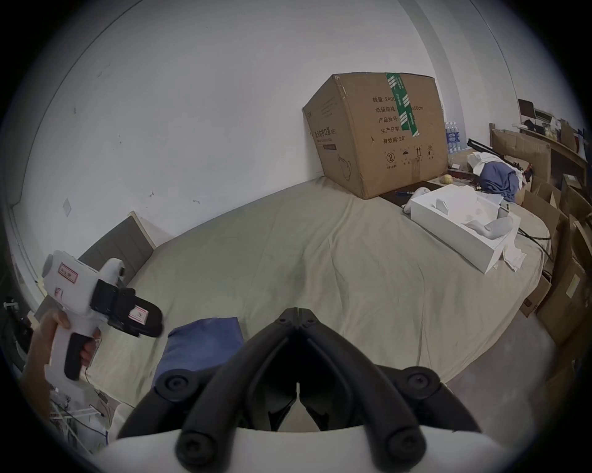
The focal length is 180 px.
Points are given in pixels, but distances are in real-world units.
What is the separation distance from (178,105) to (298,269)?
1295 mm

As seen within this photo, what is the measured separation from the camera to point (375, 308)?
0.273 m

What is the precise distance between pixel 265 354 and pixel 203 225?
122.7 cm

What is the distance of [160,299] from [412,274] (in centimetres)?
78.3

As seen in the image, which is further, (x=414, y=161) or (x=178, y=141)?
(x=178, y=141)

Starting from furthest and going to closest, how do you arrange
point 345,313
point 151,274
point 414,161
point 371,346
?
point 151,274
point 414,161
point 345,313
point 371,346

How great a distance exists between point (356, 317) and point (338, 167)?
74.2cm

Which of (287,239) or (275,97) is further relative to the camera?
(275,97)

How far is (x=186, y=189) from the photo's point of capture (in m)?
1.073

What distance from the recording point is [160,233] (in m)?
1.176

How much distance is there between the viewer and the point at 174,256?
0.828 meters

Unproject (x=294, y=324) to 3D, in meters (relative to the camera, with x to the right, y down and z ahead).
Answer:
(-0.001, 0.047, 0.088)

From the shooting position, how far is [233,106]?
2.871 feet

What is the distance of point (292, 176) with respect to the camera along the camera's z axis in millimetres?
1162

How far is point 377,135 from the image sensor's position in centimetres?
53.3

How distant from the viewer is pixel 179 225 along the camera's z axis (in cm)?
118.2

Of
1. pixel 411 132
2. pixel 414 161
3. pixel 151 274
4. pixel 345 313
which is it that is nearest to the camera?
pixel 345 313

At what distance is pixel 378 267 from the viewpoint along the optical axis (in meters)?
0.350

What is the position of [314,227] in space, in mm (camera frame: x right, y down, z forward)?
(61, -31, 584)

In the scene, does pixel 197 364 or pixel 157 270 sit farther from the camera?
pixel 157 270

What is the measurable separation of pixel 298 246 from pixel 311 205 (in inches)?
11.68

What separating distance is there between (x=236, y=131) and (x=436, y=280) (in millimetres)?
1224

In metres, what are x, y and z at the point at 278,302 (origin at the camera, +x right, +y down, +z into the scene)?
(-0.037, 0.141, 0.359)
